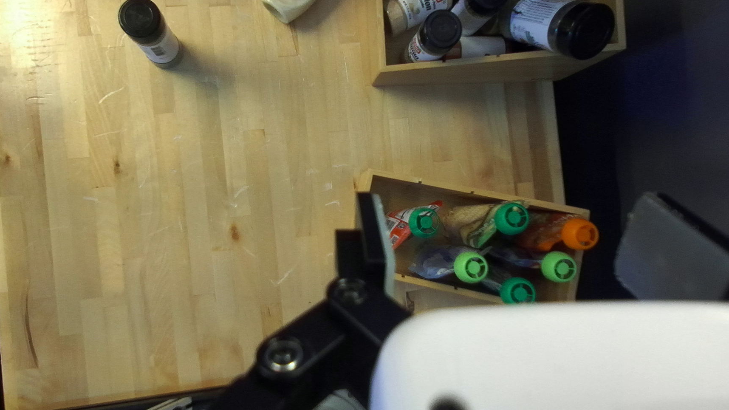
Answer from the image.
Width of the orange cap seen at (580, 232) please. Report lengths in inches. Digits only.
1.4
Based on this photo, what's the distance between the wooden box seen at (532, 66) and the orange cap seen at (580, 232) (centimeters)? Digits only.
22.6
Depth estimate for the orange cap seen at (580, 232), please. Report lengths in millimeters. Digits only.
450
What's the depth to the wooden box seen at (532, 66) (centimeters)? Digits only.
55.6
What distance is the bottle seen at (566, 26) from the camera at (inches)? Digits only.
17.8
